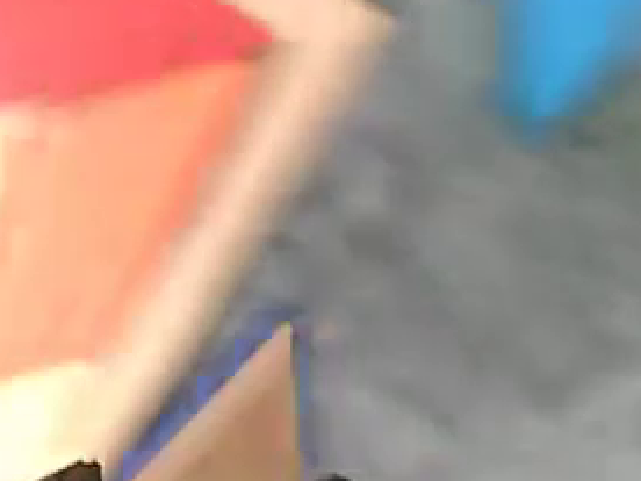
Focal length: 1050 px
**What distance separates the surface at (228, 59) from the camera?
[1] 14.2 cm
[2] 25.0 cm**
1

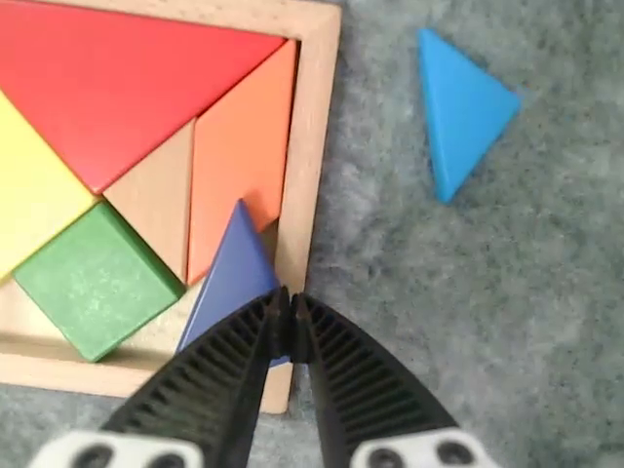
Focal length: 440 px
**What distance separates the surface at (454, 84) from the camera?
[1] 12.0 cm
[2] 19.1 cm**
1

